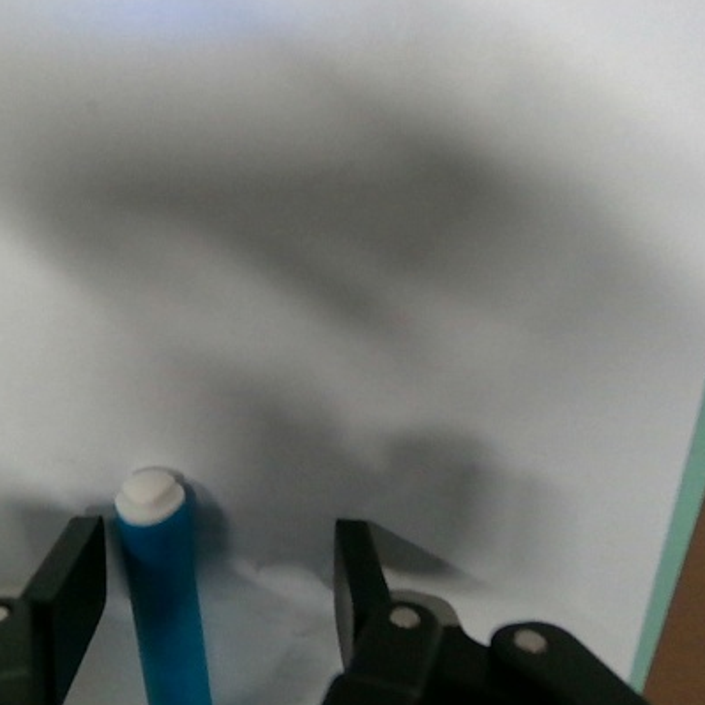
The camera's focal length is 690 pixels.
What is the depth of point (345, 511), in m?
0.155
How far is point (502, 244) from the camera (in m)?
0.134
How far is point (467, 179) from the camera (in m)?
0.131
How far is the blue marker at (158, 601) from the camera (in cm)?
16.2
